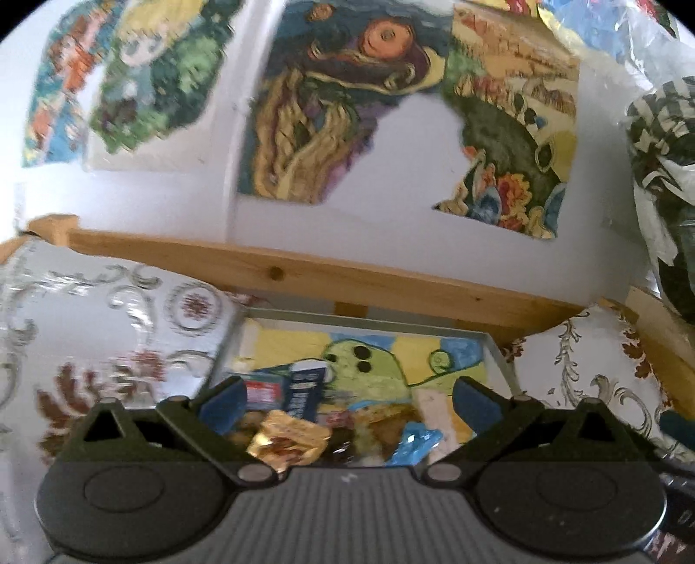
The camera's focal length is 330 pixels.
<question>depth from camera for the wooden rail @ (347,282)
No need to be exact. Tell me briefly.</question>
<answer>The wooden rail @ (347,282) sits about 43 cm away.</answer>
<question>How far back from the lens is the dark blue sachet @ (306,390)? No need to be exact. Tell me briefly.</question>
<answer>It's about 34 cm away.</answer>
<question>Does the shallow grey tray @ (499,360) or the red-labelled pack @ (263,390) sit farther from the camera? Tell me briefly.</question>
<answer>The shallow grey tray is further.</answer>
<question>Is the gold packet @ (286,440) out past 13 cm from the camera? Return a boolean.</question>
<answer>True</answer>
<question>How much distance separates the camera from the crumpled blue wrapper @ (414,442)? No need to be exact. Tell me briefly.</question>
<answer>The crumpled blue wrapper @ (414,442) sits about 27 cm away.</answer>
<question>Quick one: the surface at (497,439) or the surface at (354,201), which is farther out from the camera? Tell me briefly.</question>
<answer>Farther: the surface at (354,201)</answer>
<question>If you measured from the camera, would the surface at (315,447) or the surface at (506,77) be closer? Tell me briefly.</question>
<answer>That would be the surface at (315,447).</answer>
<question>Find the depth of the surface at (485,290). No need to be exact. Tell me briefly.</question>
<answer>Roughly 44 cm.</answer>
